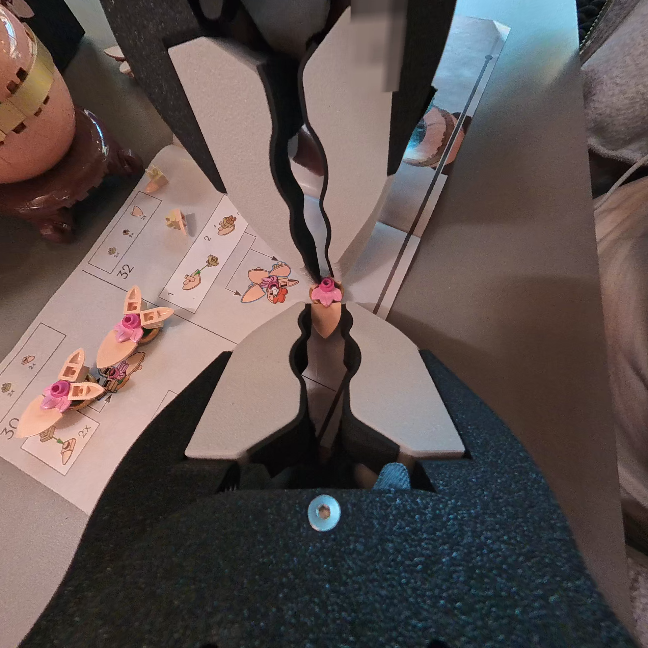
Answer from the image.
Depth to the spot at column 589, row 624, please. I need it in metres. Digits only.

0.040

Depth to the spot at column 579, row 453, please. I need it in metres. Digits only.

0.126

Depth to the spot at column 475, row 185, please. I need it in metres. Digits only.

0.167

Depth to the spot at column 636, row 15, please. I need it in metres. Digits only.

0.161

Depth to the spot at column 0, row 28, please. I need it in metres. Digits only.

0.113

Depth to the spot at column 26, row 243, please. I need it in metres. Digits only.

0.167

